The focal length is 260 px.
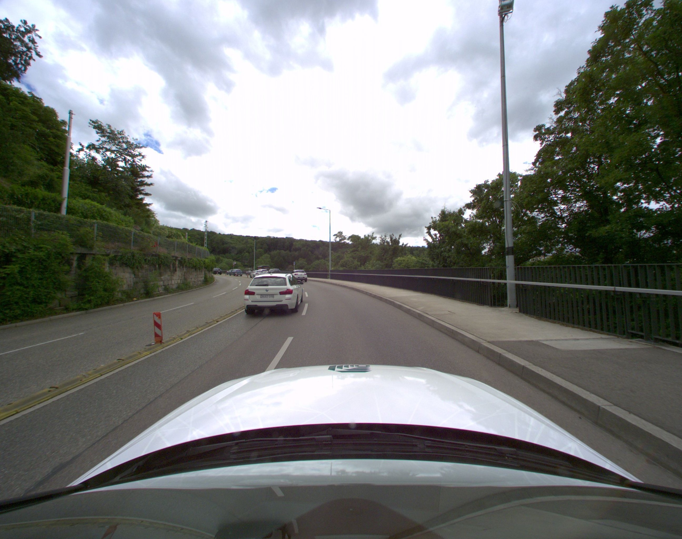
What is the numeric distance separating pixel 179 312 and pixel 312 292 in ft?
27.6

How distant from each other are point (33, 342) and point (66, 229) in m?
6.53

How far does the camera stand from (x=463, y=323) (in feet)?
19.7

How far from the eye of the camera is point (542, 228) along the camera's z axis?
9.36 meters

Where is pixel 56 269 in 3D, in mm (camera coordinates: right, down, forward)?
(-10438, 43, 9209)

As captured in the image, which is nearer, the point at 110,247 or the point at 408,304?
the point at 408,304

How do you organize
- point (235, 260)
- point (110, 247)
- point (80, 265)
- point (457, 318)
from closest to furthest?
1. point (457, 318)
2. point (80, 265)
3. point (110, 247)
4. point (235, 260)

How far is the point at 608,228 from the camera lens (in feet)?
23.2

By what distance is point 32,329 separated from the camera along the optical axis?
7738 millimetres

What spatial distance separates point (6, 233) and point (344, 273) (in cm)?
2600

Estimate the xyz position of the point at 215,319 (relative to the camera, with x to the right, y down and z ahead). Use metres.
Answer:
(-4.08, 1.60, 8.01)

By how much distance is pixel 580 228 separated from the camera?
8.76 metres

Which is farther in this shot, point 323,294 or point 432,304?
point 323,294

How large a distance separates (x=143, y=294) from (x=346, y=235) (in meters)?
34.8

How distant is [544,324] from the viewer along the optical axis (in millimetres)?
5710

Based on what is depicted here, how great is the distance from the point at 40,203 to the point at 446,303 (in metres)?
19.4

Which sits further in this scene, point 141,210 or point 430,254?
point 141,210

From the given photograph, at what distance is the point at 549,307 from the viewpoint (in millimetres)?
6220

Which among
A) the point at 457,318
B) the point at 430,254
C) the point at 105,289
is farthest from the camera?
the point at 430,254

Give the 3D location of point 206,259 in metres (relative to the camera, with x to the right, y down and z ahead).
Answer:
(-15.31, -0.94, 28.15)

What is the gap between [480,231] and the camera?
40.6ft

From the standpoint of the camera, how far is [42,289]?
871 centimetres

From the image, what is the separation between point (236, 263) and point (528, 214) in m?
76.1
